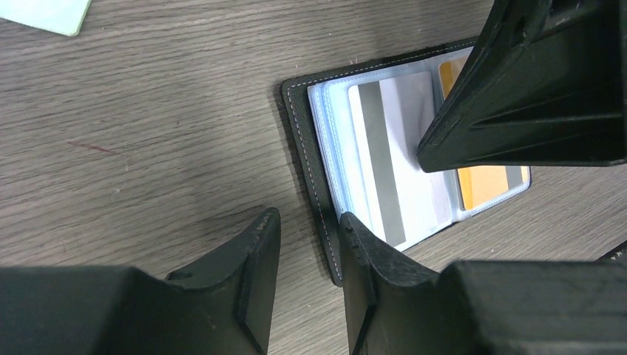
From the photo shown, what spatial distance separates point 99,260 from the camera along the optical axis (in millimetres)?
126

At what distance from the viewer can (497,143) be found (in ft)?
0.462

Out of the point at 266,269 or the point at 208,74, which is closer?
the point at 266,269

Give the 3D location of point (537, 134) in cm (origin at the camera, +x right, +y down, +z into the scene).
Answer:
(9.4, -1.9, 13.3)

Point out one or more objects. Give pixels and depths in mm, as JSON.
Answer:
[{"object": "orange card", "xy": [484, 186], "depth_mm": 186}, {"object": "white credit card", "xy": [388, 159], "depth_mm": 161}]

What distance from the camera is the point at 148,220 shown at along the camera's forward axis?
0.131 m

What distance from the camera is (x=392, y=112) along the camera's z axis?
6.25 inches

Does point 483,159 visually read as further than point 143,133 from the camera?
Yes

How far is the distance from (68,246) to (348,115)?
127mm

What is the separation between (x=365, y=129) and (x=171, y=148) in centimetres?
8.7

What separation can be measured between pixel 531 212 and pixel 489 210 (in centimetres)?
4.3

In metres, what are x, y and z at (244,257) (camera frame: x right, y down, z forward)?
(-0.019, 0.022, 0.089)

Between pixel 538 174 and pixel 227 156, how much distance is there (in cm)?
21.3

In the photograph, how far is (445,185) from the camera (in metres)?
0.178

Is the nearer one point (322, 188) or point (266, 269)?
point (266, 269)

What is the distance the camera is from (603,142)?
0.120 meters

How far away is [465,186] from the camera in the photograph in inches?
7.13

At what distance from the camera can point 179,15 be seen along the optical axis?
0.127 m
